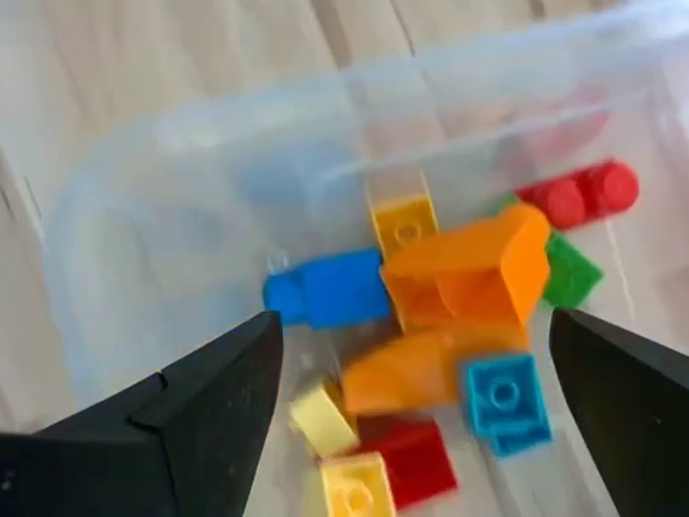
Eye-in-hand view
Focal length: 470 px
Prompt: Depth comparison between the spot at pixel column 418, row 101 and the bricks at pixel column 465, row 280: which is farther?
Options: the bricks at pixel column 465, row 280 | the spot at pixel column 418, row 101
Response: the spot at pixel column 418, row 101

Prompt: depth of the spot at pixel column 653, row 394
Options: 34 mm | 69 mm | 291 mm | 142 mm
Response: 69 mm

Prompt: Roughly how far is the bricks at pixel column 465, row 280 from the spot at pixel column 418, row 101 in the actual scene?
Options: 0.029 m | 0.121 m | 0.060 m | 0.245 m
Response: 0.121 m

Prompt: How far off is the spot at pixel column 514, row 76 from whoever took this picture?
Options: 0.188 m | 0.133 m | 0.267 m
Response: 0.267 m

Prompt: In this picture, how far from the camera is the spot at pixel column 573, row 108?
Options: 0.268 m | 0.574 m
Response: 0.268 m

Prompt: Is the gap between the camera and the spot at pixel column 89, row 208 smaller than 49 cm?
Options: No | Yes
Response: Yes

